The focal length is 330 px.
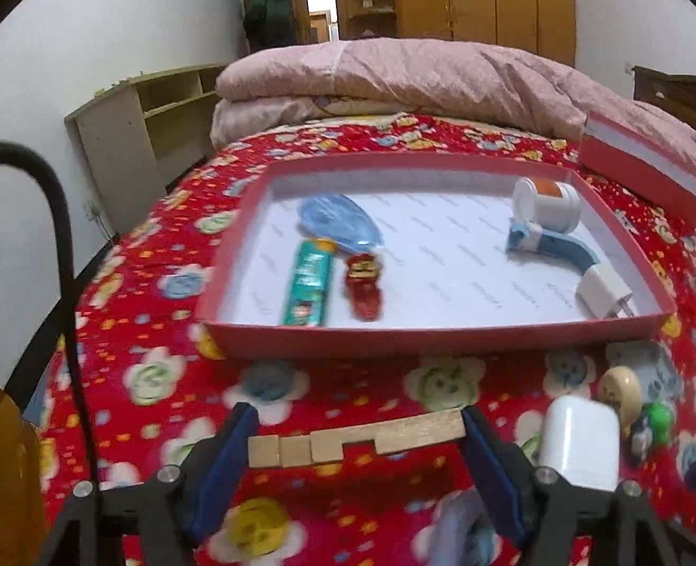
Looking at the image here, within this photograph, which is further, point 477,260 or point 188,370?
point 477,260

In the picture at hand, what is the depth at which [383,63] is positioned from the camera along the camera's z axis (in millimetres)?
646

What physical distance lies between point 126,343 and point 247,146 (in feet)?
1.378

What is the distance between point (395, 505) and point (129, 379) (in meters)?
0.161

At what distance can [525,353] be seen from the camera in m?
0.151

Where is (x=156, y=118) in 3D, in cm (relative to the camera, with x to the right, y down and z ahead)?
(-90.3, -81.3, 120.6)

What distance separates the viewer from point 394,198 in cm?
25.9

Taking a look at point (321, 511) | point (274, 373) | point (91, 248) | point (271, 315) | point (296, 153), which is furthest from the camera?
point (91, 248)

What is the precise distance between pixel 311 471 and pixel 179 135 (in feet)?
6.530

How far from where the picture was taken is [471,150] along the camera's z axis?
0.401 metres

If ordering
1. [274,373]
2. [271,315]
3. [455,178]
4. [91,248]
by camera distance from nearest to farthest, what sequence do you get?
[274,373], [271,315], [455,178], [91,248]

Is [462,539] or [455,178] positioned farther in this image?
[455,178]

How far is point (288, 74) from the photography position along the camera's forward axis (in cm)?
63.8

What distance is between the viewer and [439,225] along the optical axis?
0.230 metres

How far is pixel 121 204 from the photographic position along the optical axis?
1.146 m

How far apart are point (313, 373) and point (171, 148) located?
1.877 metres

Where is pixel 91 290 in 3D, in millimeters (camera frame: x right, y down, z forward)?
(-231, -2, 225)

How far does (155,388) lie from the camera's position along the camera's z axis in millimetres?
151

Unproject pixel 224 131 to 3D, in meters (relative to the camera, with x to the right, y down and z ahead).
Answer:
(-0.307, -0.387, 0.712)

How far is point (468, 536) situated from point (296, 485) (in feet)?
0.252

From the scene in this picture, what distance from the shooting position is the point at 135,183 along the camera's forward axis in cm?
109.1

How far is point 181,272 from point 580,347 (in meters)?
0.267

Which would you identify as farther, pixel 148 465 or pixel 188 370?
pixel 188 370
